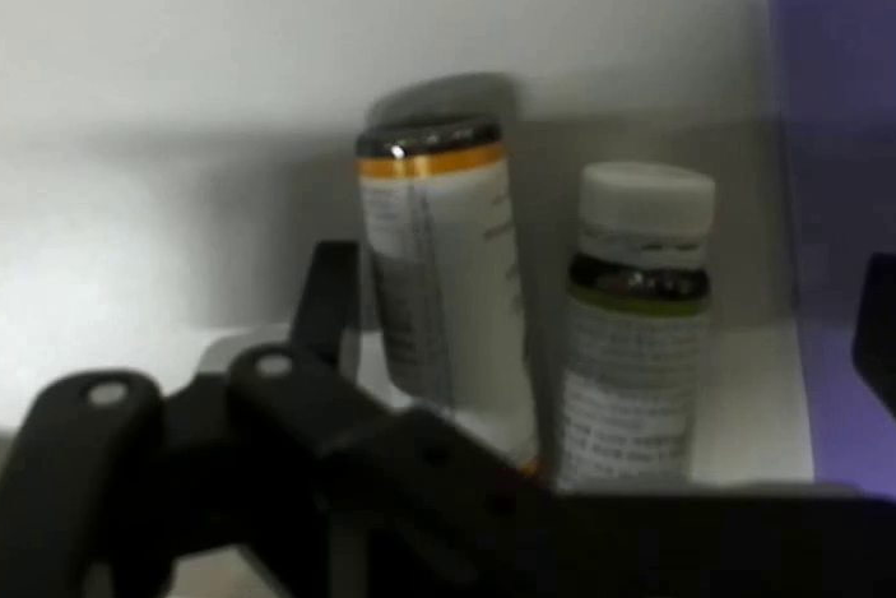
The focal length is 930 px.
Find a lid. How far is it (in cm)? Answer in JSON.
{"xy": [646, 199], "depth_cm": 15.2}
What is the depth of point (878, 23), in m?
0.17
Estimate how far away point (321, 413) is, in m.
0.10
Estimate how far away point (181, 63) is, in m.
0.16
